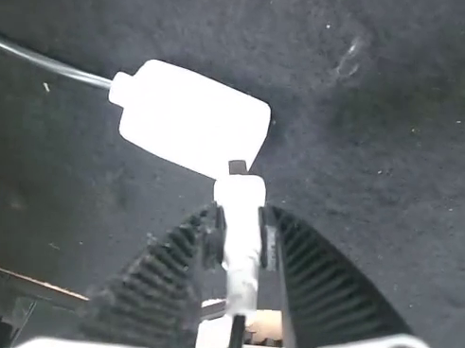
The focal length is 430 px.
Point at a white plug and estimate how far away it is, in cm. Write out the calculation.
Pixel: (201, 125)
Opposite edges: (110, 87), (259, 148)
Size in the image = √((259 − 110)² + (148 − 87)²) = 161 px
Real size ≈ 5.7 cm
Distance = focal length × real size ÷ size in the image = 430 × 5.7 ÷ 161 = 15.2 cm
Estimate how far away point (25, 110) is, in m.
0.170
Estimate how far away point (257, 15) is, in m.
0.141
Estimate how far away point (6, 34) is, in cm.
15.2
